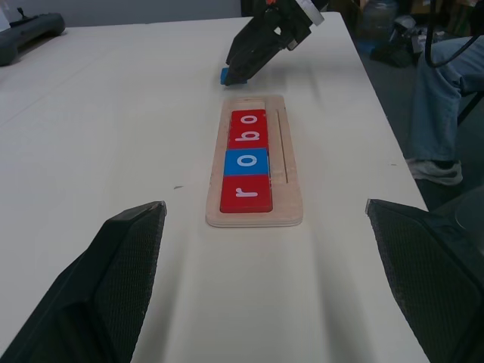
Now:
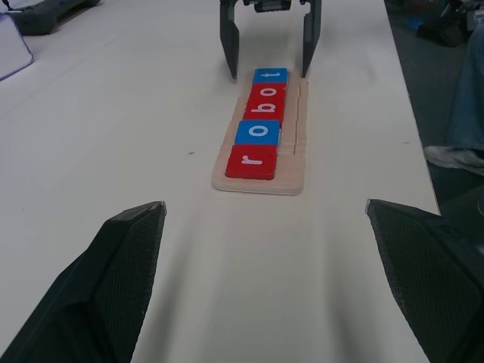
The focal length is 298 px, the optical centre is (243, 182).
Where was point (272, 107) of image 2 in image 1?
[256, 134]
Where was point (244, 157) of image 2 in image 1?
[238, 190]
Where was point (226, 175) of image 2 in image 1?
[221, 210]
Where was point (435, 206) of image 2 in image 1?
hidden
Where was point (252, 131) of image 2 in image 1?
[241, 161]
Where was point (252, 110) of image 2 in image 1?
[236, 139]
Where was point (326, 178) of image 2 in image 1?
[323, 206]
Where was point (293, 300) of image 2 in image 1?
[312, 343]
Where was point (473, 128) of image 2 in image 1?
[430, 141]
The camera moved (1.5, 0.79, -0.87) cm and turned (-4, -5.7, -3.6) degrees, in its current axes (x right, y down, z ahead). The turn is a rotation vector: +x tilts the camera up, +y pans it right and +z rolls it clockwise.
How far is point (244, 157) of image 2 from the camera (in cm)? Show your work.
In image 1: (238, 190)
Lens distortion: small
Corrected for the turn = (238, 190) rotated by (4, 5.7, 3.6) degrees = (268, 170)
Disparity in x = 268 - 244 = 24 px
Pixels from centre = 268 - 243 = 25 px
Depth = (focal length · move right - pixels from centre · move ahead) / disparity = (298 · 1.5 - 25 · (-0.87)) / 24 = (447 - (-21.75)) / 24 = 468.75 / 24 = 19.5 cm
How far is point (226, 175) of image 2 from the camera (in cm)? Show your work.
In image 1: (221, 210)
Lens distortion: small
Corrected for the turn = (221, 210) rotated by (4, 5.7, 3.6) degrees = (250, 189)
Disparity in x = 250 - 226 = 24 px
Pixels from centre = 250 - 243 = 7 px
Depth = (focal length · move right - pixels from centre · move ahead) / disparity = (298 · 1.5 - 7 · (-0.87)) / 24 = (447 - (-6.09)) / 24 = 453.09 / 24 = 18.9 cm
